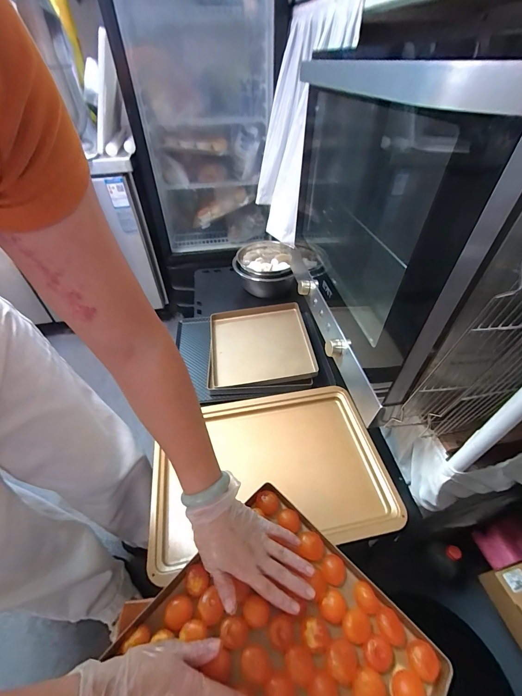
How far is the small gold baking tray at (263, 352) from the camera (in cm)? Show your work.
Opposite edges: (209, 361), (317, 361)
Actual size ≈ 31.4 cm
Size in pixels = 317 - 209 = 108 px
Focal length ≈ 300 px
Depth = focal length · actual size / size in pixels = 300 · 31.4 / 108 = 87.2 cm
